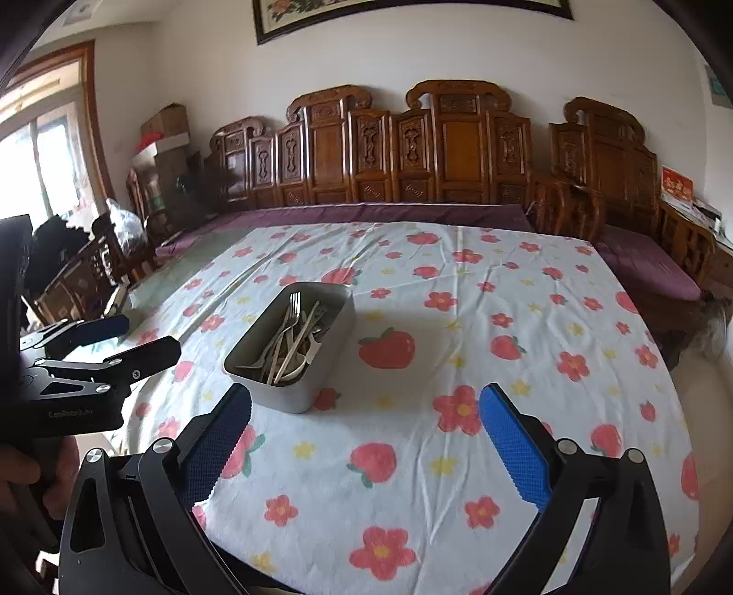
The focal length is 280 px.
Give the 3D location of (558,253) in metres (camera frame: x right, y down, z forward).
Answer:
(0.473, -0.136, 0.564)

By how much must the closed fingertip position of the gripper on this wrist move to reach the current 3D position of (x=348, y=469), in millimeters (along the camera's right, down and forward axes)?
(-18, 131, 131)

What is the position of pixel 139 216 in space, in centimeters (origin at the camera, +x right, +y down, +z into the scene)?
(-163.5, -67.3, 147.9)

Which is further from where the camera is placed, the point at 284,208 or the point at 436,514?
the point at 284,208

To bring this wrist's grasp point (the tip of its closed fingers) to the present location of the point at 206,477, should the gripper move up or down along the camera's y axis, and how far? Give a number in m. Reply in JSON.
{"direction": "down", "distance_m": 0.020}

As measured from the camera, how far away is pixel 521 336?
0.377 metres

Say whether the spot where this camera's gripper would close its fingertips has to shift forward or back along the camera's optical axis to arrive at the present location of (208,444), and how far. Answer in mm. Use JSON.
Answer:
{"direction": "back", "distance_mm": 53}

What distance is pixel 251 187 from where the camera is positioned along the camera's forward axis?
161.6cm

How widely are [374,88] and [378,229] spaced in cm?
102.4

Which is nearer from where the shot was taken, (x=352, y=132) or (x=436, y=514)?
(x=436, y=514)

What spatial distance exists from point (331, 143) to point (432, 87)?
0.624 meters

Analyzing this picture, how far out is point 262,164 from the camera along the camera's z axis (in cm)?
152.9

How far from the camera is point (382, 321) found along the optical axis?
1.466ft

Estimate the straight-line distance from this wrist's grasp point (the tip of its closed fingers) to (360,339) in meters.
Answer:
0.290

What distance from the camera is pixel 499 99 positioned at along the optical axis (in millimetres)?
950

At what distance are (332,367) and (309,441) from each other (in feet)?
0.370

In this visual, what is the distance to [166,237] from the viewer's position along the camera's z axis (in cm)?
150.0

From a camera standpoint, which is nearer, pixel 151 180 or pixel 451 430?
pixel 451 430

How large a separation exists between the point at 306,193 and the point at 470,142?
36.96 inches

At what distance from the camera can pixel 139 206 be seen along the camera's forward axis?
1453 mm

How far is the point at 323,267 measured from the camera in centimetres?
61.6

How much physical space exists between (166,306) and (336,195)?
1125mm

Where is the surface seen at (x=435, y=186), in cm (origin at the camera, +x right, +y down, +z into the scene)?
(34.6, -59.9, 126.4)

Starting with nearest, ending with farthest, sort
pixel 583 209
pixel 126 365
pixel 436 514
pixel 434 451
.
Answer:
pixel 126 365 → pixel 436 514 → pixel 434 451 → pixel 583 209

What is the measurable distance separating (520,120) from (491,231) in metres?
0.845

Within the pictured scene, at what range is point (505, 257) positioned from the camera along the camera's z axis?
568mm

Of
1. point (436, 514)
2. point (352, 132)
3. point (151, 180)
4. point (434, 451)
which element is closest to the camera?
point (436, 514)
